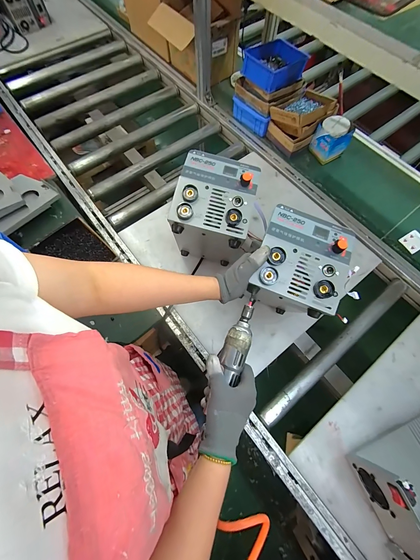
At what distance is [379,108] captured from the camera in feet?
3.46

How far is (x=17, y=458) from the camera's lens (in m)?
0.16

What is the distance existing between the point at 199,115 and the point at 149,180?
0.36 meters

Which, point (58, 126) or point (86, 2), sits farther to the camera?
point (86, 2)

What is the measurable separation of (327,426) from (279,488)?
850 millimetres

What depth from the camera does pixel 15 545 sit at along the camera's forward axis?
142mm

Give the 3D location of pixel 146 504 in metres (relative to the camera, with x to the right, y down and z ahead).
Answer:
(-0.058, 0.203, 0.220)

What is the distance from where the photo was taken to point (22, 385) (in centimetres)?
18.3

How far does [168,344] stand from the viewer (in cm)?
126.2

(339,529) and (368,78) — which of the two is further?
(368,78)

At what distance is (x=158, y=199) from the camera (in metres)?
0.84

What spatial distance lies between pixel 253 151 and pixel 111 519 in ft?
3.38

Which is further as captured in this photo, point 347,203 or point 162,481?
point 347,203

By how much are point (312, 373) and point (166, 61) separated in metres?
1.47

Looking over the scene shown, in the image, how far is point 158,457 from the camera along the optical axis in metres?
0.29

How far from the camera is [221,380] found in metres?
0.35

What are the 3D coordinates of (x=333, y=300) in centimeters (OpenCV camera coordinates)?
(20.9, 3.5, 41.2)

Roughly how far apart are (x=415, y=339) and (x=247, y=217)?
583mm

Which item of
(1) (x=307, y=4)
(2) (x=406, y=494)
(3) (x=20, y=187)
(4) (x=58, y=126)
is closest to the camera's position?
(2) (x=406, y=494)

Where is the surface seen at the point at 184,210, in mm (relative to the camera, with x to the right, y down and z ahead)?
(-49, -131, 462)

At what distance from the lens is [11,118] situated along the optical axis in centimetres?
94.1

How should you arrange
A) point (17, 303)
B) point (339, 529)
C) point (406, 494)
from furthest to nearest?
point (339, 529) → point (406, 494) → point (17, 303)

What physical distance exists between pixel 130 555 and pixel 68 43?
1836 millimetres
